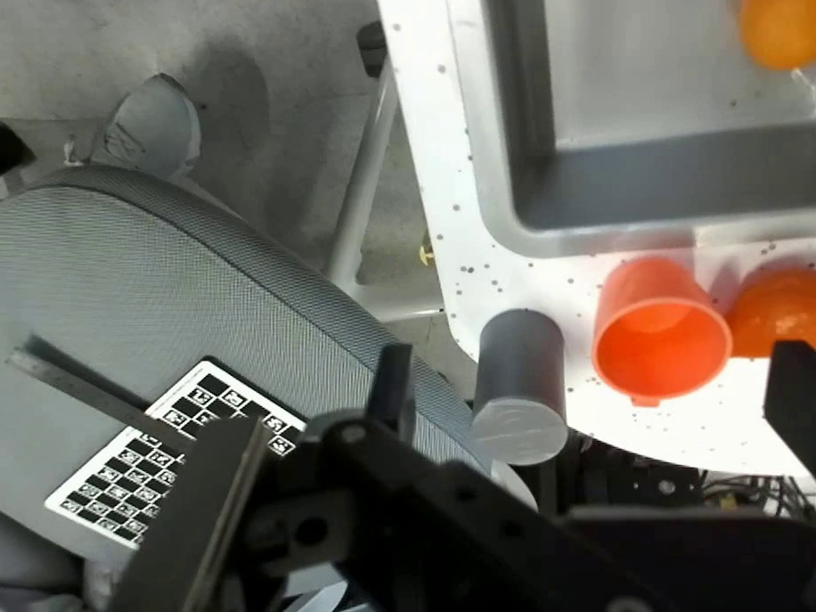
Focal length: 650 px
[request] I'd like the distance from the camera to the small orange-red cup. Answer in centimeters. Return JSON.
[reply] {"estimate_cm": 31.1}
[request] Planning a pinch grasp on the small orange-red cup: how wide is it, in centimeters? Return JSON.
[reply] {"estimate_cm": 5.8}
